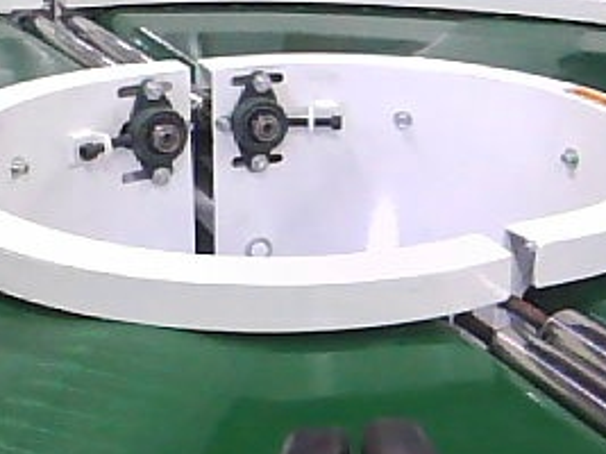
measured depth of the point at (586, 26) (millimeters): 1596
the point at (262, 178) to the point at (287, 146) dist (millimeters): 43
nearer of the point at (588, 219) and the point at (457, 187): point at (588, 219)
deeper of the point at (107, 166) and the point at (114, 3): point at (114, 3)
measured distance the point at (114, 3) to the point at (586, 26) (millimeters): 673
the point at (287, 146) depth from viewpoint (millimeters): 1192
